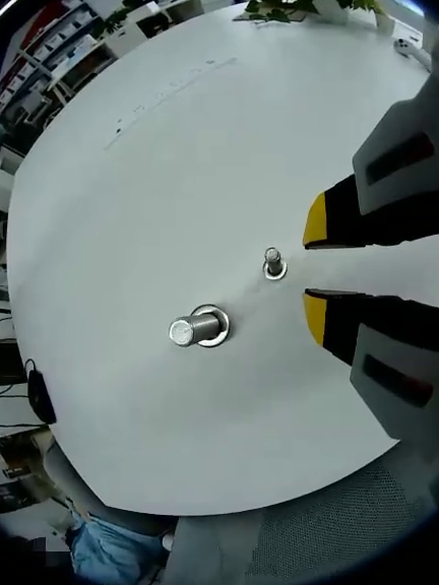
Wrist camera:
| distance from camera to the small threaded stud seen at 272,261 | 127 millimeters |
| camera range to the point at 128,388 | 216 millimeters |
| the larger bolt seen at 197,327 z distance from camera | 134 millimeters |
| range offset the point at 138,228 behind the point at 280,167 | 45 millimeters |
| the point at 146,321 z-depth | 213 millimeters |
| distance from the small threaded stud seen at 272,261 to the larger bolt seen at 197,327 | 62 millimeters |
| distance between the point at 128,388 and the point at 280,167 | 292 millimeters |
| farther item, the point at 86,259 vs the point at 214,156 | the point at 86,259 |
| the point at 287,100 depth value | 180 millimeters |
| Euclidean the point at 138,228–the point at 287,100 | 253 millimeters |
